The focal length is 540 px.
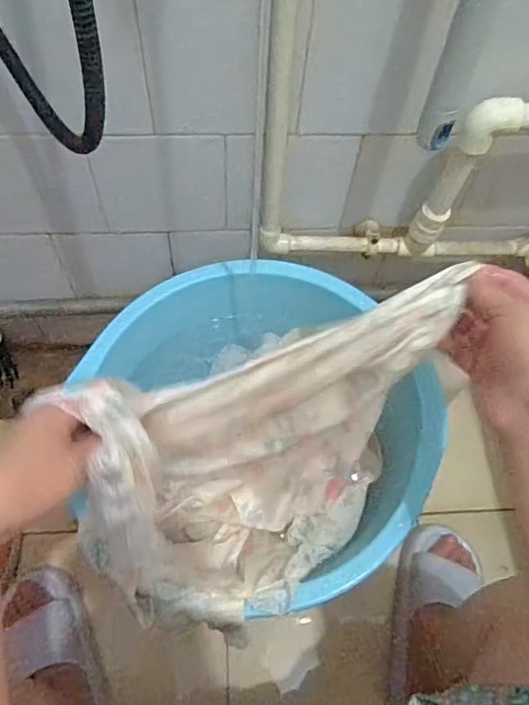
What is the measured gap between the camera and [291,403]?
1.412ft

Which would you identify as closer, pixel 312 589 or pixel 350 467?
pixel 312 589

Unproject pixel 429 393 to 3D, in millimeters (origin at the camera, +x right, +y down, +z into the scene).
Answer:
(154, 38, 501)

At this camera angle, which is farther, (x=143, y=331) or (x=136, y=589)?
(x=143, y=331)

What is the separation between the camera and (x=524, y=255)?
2.308 ft

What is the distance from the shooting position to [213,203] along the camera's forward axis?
0.656 m

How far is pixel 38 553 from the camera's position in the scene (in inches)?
31.14

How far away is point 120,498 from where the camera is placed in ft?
1.174

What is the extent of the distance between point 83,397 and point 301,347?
0.158 m

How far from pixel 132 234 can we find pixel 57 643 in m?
0.532

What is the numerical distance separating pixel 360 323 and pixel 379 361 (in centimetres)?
3.3

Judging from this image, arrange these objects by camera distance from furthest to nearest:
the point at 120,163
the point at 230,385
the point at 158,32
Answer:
the point at 120,163 > the point at 158,32 > the point at 230,385

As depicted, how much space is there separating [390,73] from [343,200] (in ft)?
0.550

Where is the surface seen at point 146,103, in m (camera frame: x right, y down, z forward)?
(-0.117, -0.246, 0.531)

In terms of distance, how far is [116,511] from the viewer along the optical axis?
1.182 feet

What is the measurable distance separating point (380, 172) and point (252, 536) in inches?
16.94

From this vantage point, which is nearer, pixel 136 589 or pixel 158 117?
pixel 136 589

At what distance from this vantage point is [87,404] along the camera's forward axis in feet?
1.183

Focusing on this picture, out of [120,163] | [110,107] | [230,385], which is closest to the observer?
[230,385]

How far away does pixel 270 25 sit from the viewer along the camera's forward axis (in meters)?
0.462

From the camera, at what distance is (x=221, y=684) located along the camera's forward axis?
0.729 metres

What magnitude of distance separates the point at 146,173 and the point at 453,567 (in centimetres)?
64.8

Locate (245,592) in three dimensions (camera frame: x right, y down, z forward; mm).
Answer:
(-16, 197, 442)
